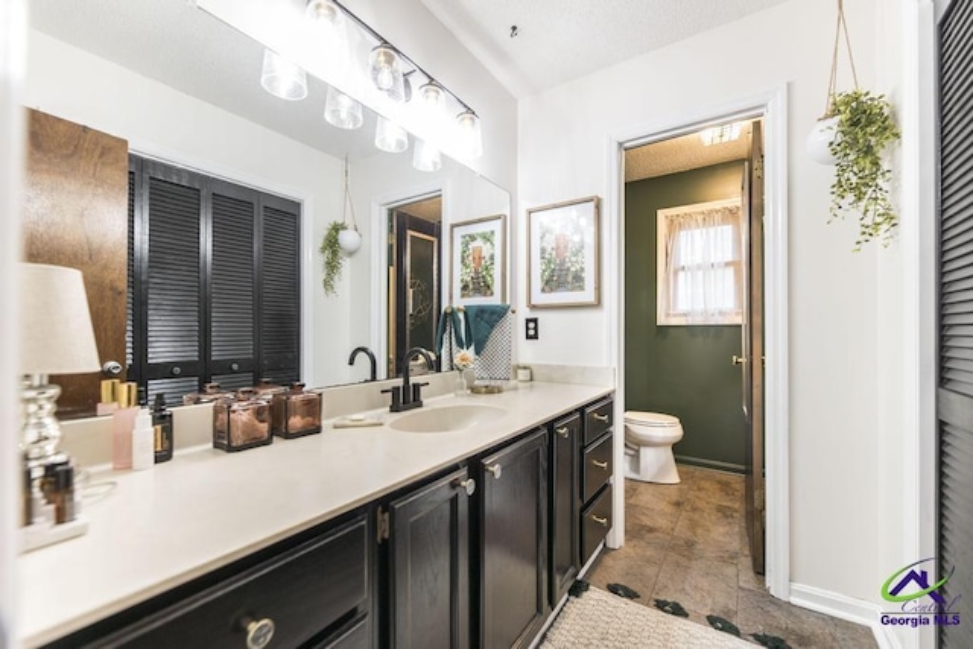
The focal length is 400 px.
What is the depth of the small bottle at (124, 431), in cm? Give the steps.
Endpoints: (129, 382), (120, 470)
Physical span ~ 20.1 cm
Span in the image = sqrt((129 - 120)**2 + (470 - 382)**2) = 88 px
Distance from the camera = focal length * physical span / span in the image = 400 * 20.1 / 88 = 91.4 cm
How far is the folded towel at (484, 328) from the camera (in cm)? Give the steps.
Endpoints: (480, 304), (480, 355)
Physical span ~ 27.5 cm
Span in the image = 355 - 304 = 51 px
Distance from the camera = focal length * physical span / span in the image = 400 * 27.5 / 51 = 215.7 cm
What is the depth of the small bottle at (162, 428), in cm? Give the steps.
Endpoints: (161, 392), (165, 462)
Physical span ~ 16.8 cm
Span in the image = sqrt((165 - 161)**2 + (462 - 392)**2) = 70 px
Distance from the camera = focal length * physical span / span in the image = 400 * 16.8 / 70 = 96.0 cm
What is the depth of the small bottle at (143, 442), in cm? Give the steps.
Endpoints: (143, 408), (143, 470)
Physical span ~ 14.1 cm
Span in the image = 470 - 408 = 62 px
Distance from the camera = focal length * physical span / span in the image = 400 * 14.1 / 62 = 91.0 cm
